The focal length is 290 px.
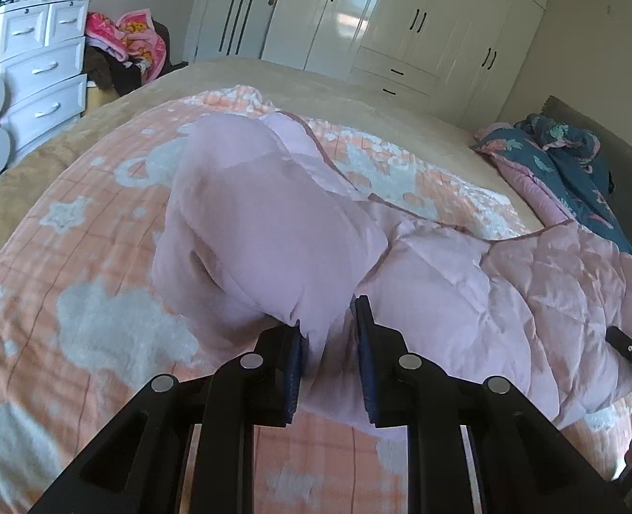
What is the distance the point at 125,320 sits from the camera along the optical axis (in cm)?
21.6

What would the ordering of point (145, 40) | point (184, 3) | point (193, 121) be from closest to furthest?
point (193, 121), point (145, 40), point (184, 3)

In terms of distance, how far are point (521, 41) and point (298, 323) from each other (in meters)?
3.335

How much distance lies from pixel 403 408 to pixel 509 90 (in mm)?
3303

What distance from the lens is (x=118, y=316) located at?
0.708 feet

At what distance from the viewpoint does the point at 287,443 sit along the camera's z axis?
0.189m

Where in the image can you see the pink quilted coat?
(520, 294)

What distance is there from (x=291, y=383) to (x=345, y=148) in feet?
2.026

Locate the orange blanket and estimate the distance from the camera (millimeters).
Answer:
(92, 265), 236 millimeters

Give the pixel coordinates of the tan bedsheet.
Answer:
(330,89)

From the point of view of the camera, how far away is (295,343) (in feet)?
0.317

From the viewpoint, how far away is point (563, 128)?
893 mm

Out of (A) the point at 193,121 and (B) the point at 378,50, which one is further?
(B) the point at 378,50

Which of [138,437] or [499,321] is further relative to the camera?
[499,321]

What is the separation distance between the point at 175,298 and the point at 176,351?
0.116m

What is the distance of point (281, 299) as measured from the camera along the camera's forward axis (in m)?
0.109

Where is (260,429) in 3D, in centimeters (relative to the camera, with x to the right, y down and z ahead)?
(-4.3, 13.1, 19.2)

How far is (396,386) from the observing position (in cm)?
7.3

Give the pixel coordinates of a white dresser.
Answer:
[41,62]

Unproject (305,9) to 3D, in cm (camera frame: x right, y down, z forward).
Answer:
(-12.4, -206.3, 180.3)

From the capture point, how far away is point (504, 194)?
87.3 cm
